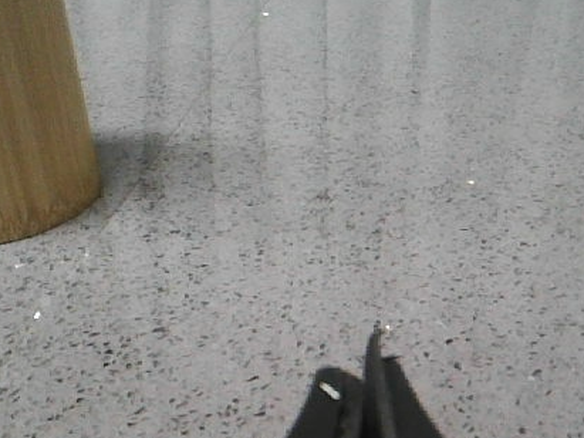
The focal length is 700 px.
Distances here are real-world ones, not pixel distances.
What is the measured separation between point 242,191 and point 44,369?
11.9 cm

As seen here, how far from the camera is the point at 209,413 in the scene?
197mm

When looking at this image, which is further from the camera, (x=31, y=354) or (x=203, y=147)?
(x=203, y=147)

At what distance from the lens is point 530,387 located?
0.651 feet

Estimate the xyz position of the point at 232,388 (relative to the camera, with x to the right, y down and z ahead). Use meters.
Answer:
(-0.017, 0.049, 0.205)

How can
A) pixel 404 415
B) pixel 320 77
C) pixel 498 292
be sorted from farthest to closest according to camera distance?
1. pixel 320 77
2. pixel 498 292
3. pixel 404 415

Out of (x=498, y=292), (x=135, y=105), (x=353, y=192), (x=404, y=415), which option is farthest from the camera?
(x=135, y=105)

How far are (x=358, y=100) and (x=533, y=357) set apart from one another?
221 mm

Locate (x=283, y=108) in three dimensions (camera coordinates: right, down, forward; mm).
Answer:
(-5, -61, 388)

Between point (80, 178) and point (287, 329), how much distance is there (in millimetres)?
119

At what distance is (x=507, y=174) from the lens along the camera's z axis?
0.31 metres

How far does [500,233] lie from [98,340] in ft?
0.50

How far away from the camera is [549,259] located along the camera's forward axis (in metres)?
0.25

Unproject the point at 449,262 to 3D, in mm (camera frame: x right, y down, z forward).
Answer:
(58, 16, 255)

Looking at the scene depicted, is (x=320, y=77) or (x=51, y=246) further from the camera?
(x=320, y=77)

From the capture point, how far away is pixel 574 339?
0.707ft

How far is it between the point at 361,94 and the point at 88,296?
8.48 inches

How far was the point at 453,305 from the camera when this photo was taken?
232mm

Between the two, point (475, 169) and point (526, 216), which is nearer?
point (526, 216)

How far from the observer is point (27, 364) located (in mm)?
218

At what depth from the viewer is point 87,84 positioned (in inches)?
16.90

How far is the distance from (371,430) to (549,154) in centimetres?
26.9

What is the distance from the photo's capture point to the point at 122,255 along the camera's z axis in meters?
0.27
